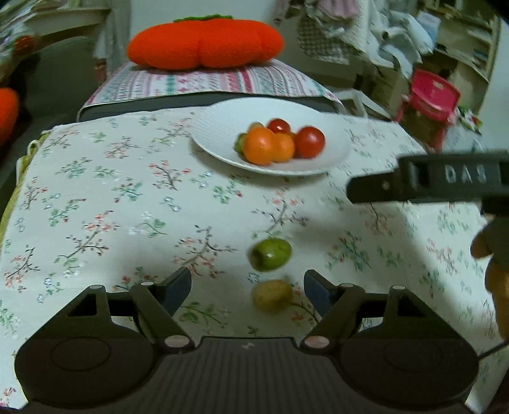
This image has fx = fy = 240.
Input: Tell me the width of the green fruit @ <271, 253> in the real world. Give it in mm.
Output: ~25 millimeters
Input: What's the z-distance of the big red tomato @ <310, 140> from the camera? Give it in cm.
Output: ~27.0 centimeters
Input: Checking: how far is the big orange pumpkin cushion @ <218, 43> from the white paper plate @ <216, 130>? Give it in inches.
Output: ~8.2 inches
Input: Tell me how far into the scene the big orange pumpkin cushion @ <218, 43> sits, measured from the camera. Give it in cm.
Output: ~35.3 centimeters
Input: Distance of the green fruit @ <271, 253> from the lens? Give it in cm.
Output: ~18.7 centimeters
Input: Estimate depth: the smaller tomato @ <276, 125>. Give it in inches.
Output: ~12.2 inches
